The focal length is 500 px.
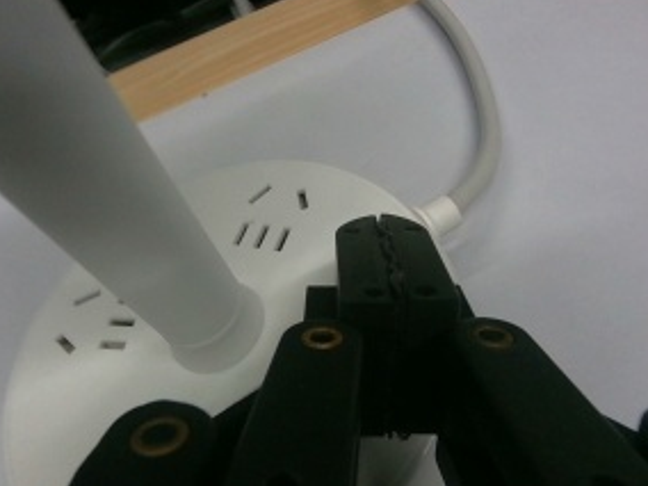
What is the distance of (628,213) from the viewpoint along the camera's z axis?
0.482 ft

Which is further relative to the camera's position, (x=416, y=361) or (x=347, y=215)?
(x=347, y=215)

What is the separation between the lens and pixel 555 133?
0.171 metres

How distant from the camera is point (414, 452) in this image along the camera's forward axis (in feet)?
0.268

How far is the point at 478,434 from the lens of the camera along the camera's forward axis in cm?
6.5

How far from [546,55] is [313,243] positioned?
13.6 centimetres

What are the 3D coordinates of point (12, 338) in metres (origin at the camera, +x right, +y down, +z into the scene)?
(-0.110, 0.034, 0.175)

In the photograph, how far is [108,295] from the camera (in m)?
0.136

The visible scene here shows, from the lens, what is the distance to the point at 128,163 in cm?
7.7

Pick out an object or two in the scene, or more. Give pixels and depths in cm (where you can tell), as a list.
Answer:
- white cord [484,117]
- pale stem [65,163]: 6.9 cm

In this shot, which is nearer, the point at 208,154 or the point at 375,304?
the point at 375,304

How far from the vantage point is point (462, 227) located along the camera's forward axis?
6.21 inches

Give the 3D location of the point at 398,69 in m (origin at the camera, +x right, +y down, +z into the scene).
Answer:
(0.032, -0.074, 0.210)

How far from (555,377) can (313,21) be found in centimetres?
26.5

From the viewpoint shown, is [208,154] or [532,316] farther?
[208,154]

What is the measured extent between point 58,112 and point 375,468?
0.071 meters

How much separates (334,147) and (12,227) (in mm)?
140

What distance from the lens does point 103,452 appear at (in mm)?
55
